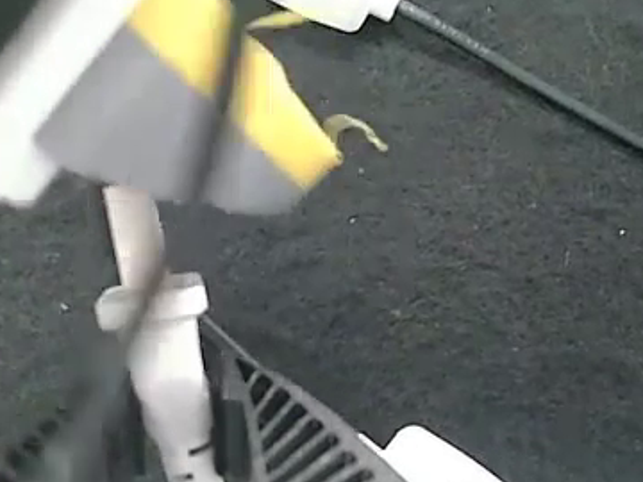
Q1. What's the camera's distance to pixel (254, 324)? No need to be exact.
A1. 8 in

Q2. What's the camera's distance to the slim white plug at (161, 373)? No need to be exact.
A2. 5 in

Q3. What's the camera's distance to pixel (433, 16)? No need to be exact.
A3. 11 in

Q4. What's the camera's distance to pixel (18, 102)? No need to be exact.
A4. 3 in

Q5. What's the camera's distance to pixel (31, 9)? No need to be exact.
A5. 3 in

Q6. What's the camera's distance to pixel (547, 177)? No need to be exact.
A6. 10 in

